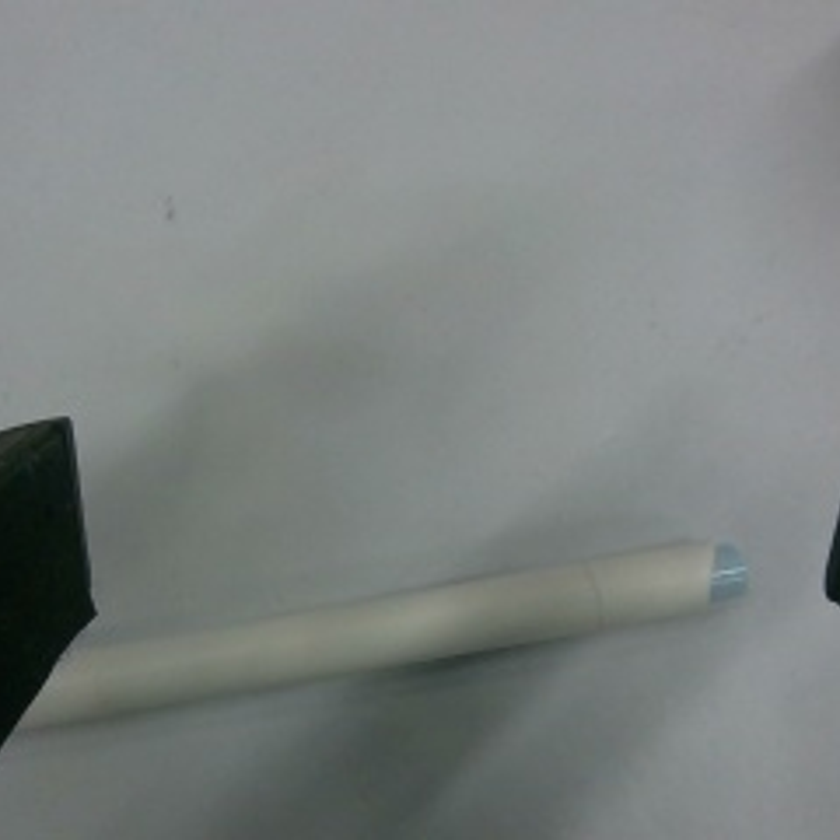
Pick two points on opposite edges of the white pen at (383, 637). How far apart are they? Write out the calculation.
Actual size ≈ 1.2 cm
Edges: (376, 599), (388, 665)
Apparent size = √((388 - 376)² + (665 - 599)²) = 67 px
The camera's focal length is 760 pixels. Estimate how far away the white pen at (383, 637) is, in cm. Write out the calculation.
Depth = focal length × actual size / apparent size = 760 × 1.2 / 67 = 13.6 cm
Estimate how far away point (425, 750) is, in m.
0.141
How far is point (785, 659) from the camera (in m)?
0.143
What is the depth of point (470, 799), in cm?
13.8
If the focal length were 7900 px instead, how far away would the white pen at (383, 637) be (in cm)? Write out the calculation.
Depth = focal length × actual size / apparent size = 7900 × 1.2 / 67 = 141.5 cm
